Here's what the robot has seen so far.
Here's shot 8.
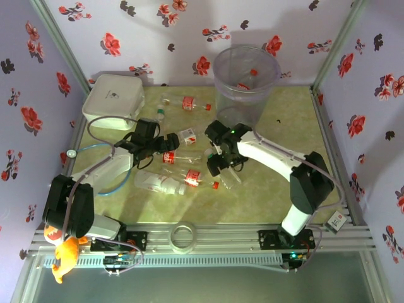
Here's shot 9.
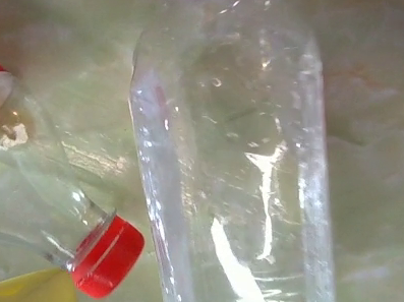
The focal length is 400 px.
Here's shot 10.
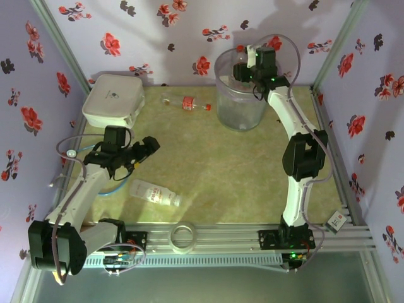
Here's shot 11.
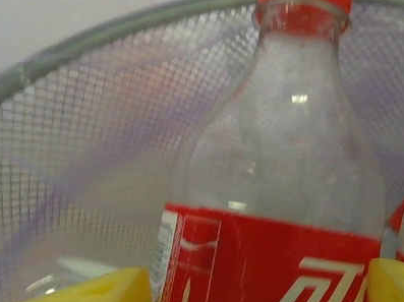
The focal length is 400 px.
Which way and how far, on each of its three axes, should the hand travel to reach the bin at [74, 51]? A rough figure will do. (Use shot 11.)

left 7 centimetres / up 4 centimetres / forward 7 centimetres

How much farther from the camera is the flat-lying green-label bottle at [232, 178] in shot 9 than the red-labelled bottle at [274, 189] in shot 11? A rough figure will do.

8 centimetres

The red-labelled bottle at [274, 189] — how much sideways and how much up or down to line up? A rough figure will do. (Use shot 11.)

right 0 centimetres / up 2 centimetres

